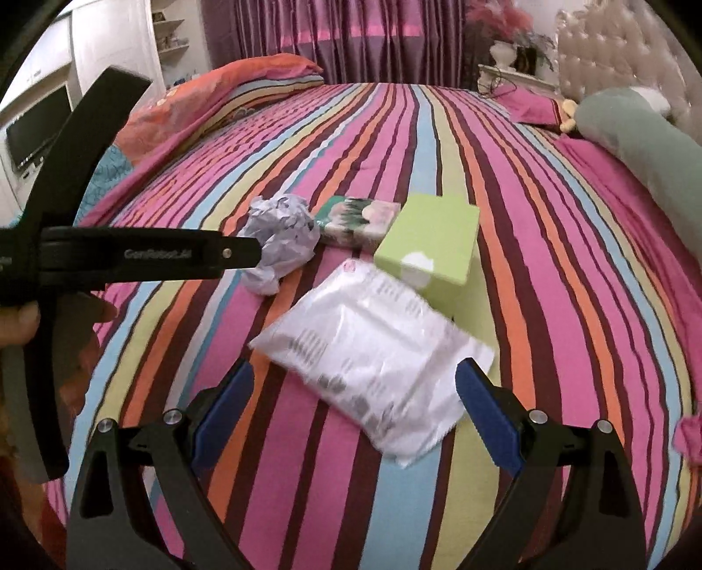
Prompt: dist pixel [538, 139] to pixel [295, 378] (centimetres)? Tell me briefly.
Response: I'd say 68.1 centimetres.

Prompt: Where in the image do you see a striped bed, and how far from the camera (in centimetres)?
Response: [548, 262], 20.7 centimetres

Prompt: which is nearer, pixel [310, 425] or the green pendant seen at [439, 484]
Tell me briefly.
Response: There isn't a green pendant in this view.

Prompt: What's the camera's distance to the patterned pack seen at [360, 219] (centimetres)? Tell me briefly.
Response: I'd say 22.0 centimetres.

